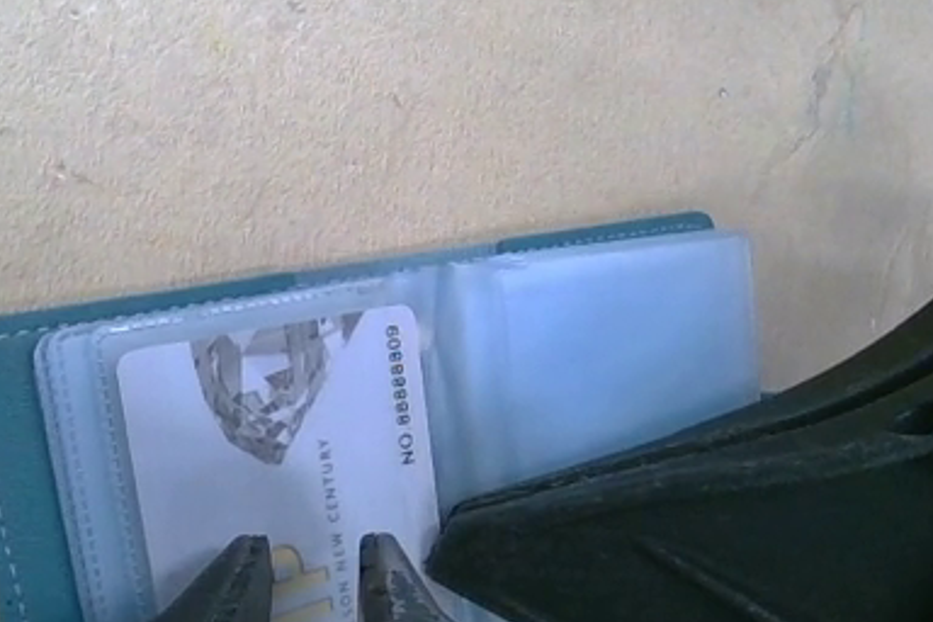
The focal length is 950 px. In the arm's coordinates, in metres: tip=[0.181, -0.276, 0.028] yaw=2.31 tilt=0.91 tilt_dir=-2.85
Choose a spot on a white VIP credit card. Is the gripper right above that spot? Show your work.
White VIP credit card: at (283, 431)
Spot straight below the gripper: (281, 544)
Error right in the picture ≈ 0.000 m
Error up in the picture ≈ 0.020 m
Picture right, in the arm's axes = (cos(yaw), sin(yaw)) = (cos(2.31), sin(2.31)) = (-0.674, 0.739)
Picture up, in the arm's axes = (-sin(yaw), cos(yaw)) = (-0.739, -0.674)
Move = error right × picture right + error up × picture up = 0.000 × (-0.674, 0.739) + 0.020 × (-0.739, -0.674) = (-0.015, -0.013) m
Target = tip + move = (0.181, -0.276) + (-0.015, -0.013) = (0.166, -0.289) m
Length of the move = √((-0.015)² + (-0.013)²) = 0.01985 m
Lined up (within 0.02 m)? 0.01985 < 0.02, so yes
